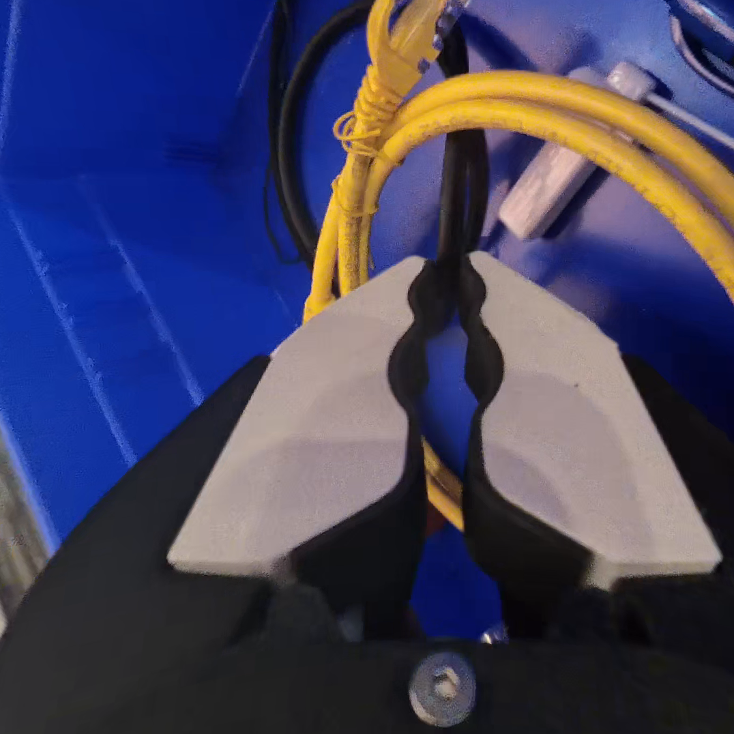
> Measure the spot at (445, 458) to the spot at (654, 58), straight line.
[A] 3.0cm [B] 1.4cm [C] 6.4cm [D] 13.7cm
[D] 13.7cm
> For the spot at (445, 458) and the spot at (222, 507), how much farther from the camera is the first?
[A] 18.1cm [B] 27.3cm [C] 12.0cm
[C] 12.0cm
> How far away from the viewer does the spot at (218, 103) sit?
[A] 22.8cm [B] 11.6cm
[A] 22.8cm
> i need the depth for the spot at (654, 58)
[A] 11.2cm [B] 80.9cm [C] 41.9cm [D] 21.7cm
[A] 11.2cm
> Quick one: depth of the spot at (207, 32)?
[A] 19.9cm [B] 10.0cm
[A] 19.9cm
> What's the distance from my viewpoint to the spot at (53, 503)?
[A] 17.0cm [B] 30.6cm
[A] 17.0cm
